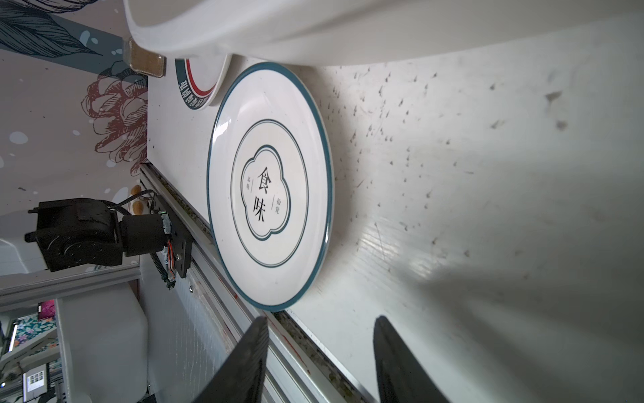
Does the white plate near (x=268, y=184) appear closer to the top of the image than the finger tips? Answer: Yes.
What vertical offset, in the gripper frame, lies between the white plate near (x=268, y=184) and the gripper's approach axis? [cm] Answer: According to the wrist camera, the white plate near (x=268, y=184) sits relative to the claw's center line at 1.4 cm up.
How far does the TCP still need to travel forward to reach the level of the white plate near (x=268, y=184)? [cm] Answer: The fingertips would draw level with the white plate near (x=268, y=184) after a forward move of 11.0 cm.
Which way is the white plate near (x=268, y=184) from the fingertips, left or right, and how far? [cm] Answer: Seen from the wrist camera, the white plate near (x=268, y=184) is offset from the fingertips by 4.4 cm left.
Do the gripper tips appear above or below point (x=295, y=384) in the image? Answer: The gripper tips appear above point (x=295, y=384) in the image.
